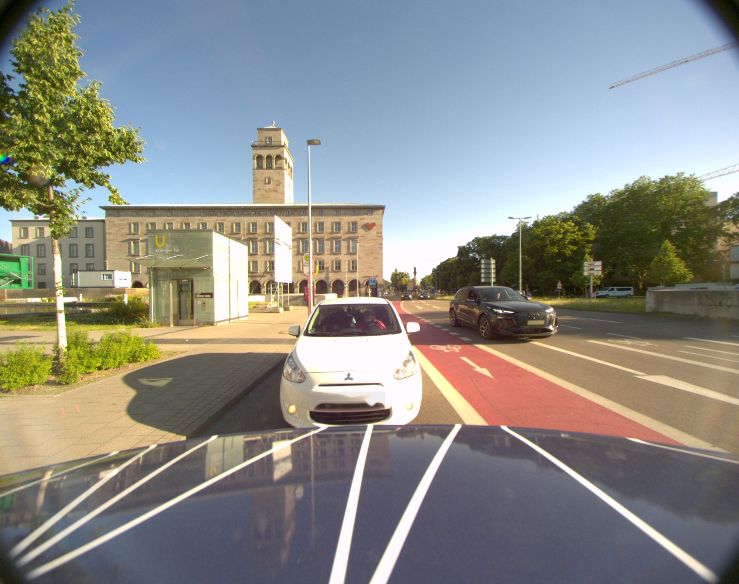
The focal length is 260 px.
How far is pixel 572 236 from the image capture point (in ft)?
171

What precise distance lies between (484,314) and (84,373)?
9.33 m

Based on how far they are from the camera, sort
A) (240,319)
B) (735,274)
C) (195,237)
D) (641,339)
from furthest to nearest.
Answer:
(735,274)
(240,319)
(195,237)
(641,339)

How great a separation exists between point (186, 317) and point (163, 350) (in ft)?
20.2

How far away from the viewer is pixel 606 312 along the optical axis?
1427cm

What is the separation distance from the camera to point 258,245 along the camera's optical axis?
182ft

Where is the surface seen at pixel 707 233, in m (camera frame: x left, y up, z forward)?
(-64.76, 11.78, 49.91)

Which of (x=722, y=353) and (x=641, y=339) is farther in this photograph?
(x=641, y=339)

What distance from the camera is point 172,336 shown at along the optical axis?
941 cm

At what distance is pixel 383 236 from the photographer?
56.1 m

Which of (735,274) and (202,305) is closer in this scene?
(202,305)

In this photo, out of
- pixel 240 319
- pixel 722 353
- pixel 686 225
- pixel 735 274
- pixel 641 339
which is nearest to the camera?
pixel 722 353

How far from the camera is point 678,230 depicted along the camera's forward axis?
5229cm

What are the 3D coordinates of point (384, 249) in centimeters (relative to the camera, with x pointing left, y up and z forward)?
(-284, 988, 5609)

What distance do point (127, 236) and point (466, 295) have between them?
7217 cm

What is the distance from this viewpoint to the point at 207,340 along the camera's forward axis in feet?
28.3

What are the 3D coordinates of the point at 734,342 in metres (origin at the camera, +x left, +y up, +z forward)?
(-9.98, -1.29, 7.12)

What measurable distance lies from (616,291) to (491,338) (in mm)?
52792

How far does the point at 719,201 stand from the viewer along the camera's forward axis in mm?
53093

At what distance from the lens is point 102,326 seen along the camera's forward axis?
11.7 m

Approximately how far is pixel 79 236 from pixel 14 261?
1419 cm

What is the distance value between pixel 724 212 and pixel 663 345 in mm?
74856

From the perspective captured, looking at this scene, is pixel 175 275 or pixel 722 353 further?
pixel 175 275
